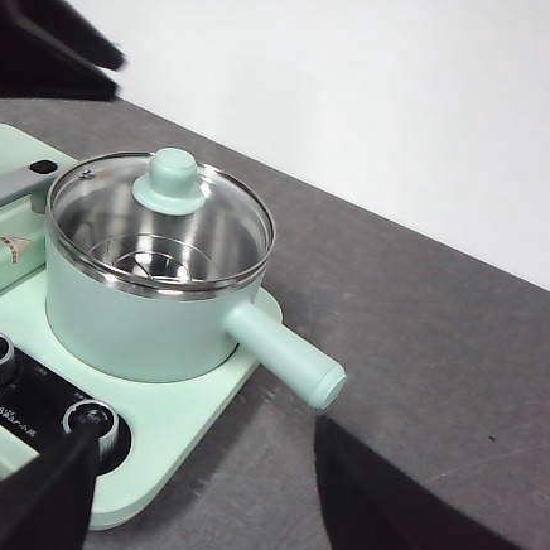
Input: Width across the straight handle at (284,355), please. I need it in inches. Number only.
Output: 1.1
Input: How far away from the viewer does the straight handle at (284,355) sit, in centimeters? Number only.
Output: 35.5
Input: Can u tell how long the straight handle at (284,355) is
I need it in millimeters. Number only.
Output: 84
